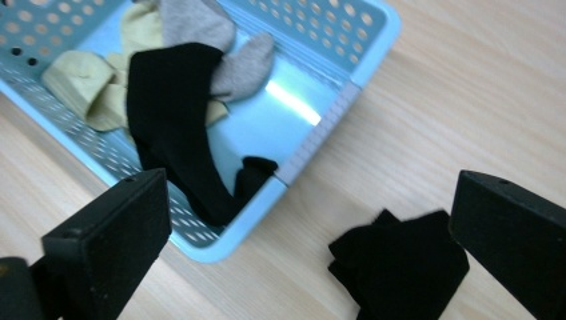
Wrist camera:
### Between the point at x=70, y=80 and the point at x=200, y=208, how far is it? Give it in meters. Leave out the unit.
0.191

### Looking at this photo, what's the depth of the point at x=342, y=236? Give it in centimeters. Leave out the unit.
22.7

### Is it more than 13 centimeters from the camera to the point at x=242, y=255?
yes

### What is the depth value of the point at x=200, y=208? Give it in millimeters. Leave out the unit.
241

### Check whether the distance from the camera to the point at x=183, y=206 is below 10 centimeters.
no

